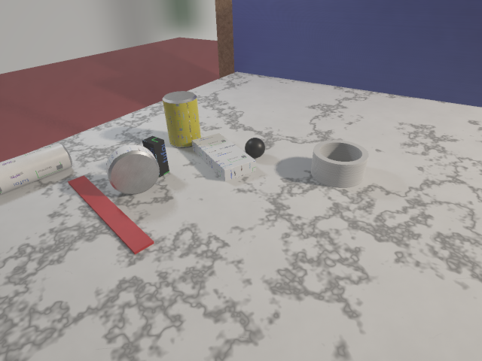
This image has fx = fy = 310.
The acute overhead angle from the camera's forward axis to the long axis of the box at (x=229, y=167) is 30°.
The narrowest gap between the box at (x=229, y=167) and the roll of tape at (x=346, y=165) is 0.107 m.
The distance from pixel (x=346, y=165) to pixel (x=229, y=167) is 0.208 m.
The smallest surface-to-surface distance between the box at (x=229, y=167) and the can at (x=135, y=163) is 0.105 m.
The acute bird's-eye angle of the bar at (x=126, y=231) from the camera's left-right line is 46°.
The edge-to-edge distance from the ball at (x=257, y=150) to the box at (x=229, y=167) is 0.009 m.
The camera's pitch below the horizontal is 33°.
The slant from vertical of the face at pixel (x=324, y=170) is 0°.
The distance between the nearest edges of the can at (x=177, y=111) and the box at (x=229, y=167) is 0.014 m.
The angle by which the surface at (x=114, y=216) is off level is 0°.
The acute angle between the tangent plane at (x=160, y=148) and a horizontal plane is 90°.
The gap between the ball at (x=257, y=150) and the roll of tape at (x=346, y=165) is 0.101 m.
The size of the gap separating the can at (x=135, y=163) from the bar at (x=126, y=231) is 0.020 m.
